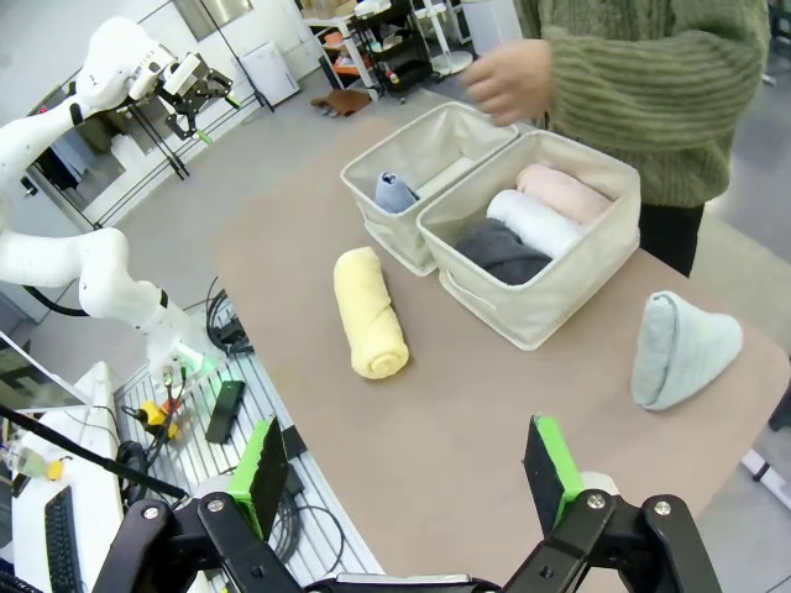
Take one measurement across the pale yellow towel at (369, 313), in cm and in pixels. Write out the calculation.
Real size ≈ 7.8 cm
Edge pixels: (343, 322), (391, 306)
Size in pixels = √((391 − 343)² + (322 − 306)²) = 51 px
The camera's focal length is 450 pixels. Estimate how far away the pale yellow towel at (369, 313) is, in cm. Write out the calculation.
Distance from the camera = focal length × real size ÷ size in pixels = 450 × 7.8 ÷ 51 = 68.8 cm
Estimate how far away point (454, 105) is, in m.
0.824
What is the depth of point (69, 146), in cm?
297.8
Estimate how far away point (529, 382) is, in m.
0.591
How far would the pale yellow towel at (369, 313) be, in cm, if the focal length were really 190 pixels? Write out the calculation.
Distance from the camera = focal length × real size ÷ size in pixels = 190 × 7.8 ÷ 51 = 29.1 cm
